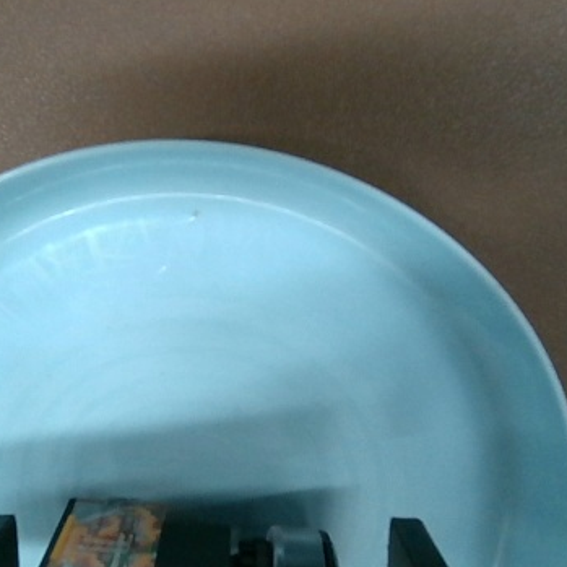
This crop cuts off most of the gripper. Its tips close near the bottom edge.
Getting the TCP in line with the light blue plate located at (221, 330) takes 1 cm right and 6 cm up.
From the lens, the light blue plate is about 15 cm away.
